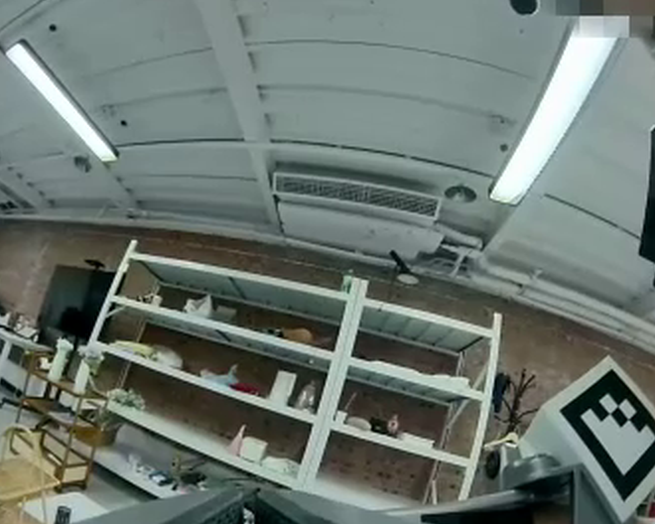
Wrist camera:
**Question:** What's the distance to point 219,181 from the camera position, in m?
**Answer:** Close to 2.896 metres.

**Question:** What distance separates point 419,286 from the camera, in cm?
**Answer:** About 280.0 centimetres.

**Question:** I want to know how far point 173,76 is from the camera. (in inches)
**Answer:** About 74.7 inches.

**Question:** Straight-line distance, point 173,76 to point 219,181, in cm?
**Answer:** 114.4 centimetres or so.

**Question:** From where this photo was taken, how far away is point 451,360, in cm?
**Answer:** 243.3 centimetres.

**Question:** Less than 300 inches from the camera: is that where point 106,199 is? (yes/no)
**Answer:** yes

